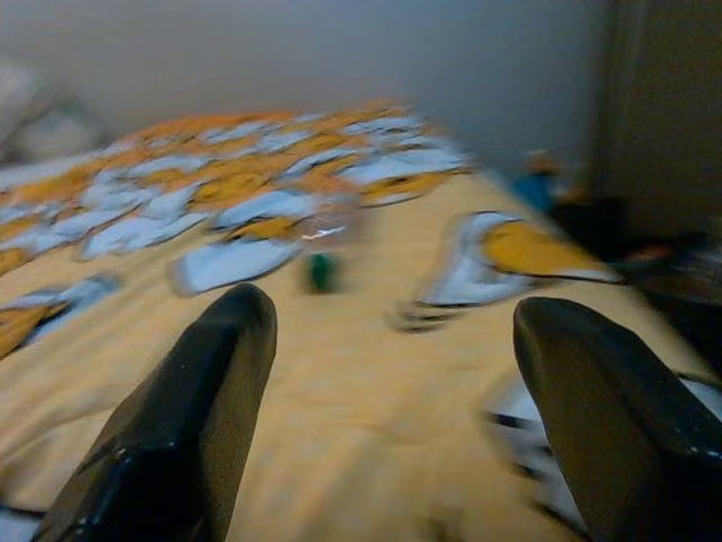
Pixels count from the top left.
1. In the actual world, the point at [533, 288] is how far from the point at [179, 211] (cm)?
About 47.3 centimeters apart.
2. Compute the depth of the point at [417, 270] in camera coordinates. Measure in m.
Maybe 0.382 meters.
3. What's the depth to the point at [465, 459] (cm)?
It's 25.7 centimeters away.
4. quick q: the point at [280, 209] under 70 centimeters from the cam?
yes
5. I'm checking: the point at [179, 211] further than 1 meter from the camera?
no
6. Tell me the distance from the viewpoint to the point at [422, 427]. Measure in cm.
Looks like 26.8 centimeters.
